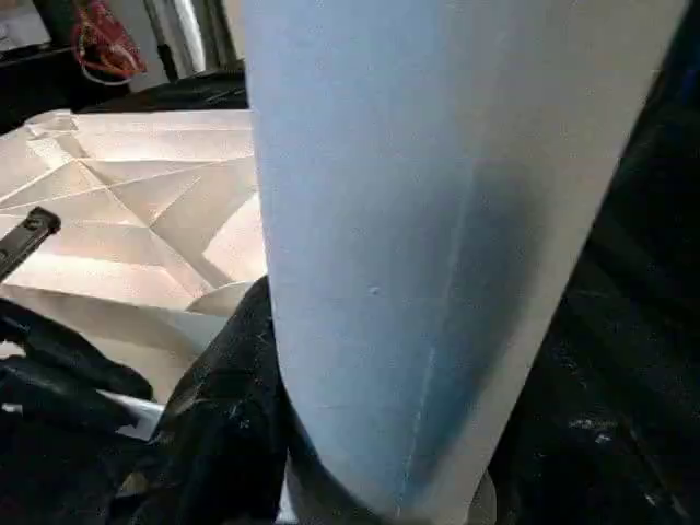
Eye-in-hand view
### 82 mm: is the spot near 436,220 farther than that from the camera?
No

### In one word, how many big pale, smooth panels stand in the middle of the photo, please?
One

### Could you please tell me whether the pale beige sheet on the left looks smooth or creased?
Creased with fold lines

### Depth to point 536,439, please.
The depth of point 536,439 is 65 mm.

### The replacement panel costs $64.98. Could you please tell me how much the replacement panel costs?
$64.98

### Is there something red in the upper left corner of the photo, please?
Yes, there is something red in the upper left corner.

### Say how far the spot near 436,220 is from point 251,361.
From the spot near 436,220 to point 251,361 it is 42 mm.

